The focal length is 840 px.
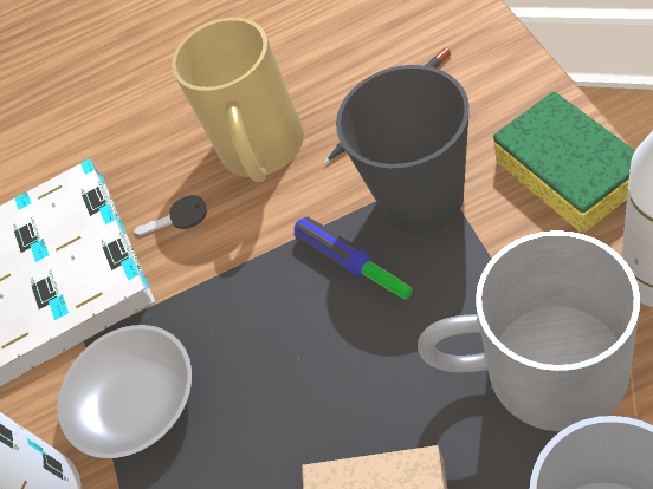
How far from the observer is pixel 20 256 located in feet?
2.062

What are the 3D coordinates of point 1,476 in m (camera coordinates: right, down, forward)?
(-0.176, 0.126, 0.460)

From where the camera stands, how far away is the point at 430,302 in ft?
1.798

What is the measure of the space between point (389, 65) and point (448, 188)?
17.4 centimetres

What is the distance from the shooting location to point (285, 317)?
0.569 m

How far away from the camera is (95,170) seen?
0.676m

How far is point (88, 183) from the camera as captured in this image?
0.653 metres

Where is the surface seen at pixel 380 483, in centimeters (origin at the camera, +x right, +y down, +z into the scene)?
(3.0, 13.2, 46.4)

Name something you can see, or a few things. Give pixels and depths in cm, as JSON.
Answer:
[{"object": "book", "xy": [4, 287], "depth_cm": 61.6}, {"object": "sponge", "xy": [566, 161], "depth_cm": 54.7}, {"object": "bowl", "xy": [124, 391], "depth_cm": 56.2}, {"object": "screwdriver", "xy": [347, 255], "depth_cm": 56.1}]

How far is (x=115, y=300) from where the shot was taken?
1.922 feet

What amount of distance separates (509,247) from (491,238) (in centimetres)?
10.7

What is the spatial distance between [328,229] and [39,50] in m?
0.380

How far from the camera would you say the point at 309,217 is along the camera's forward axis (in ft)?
1.930

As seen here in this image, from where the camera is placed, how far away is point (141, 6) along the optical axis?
2.588ft
